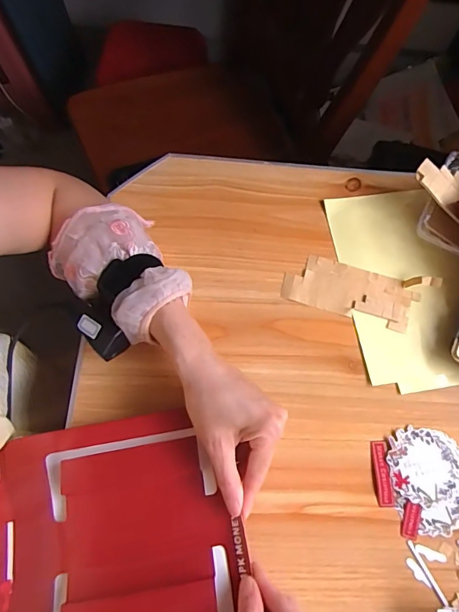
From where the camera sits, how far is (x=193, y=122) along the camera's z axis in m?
0.992

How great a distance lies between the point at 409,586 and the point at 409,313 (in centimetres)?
25.9

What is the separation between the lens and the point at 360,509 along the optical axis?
0.389 metres

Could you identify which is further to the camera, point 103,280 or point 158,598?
point 103,280

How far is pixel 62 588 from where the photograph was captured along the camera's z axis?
345mm

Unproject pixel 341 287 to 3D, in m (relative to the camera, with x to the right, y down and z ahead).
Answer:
(0.125, -0.020, 0.461)

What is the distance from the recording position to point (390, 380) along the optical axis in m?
0.430

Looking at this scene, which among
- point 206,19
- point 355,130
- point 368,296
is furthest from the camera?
point 206,19

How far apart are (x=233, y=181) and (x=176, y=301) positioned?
19.5cm

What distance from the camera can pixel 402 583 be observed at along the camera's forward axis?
14.59 inches

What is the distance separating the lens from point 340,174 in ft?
1.688

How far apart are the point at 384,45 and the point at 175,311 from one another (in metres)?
0.527

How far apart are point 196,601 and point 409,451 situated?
23.3cm

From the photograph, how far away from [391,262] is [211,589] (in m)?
0.370

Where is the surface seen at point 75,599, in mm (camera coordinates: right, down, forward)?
(-127, 241, 340)

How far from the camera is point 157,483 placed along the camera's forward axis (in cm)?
37.0

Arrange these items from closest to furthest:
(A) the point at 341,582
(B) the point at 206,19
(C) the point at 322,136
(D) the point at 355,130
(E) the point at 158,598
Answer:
(E) the point at 158,598
(A) the point at 341,582
(C) the point at 322,136
(D) the point at 355,130
(B) the point at 206,19

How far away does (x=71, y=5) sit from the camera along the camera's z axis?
131.3 centimetres

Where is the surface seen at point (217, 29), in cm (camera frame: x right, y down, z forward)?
(-3.7, -87.8, 131.7)

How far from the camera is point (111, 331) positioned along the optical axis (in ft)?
1.268

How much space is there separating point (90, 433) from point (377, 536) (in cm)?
28.0

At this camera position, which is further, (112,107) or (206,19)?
(206,19)

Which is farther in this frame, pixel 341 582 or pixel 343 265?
pixel 343 265
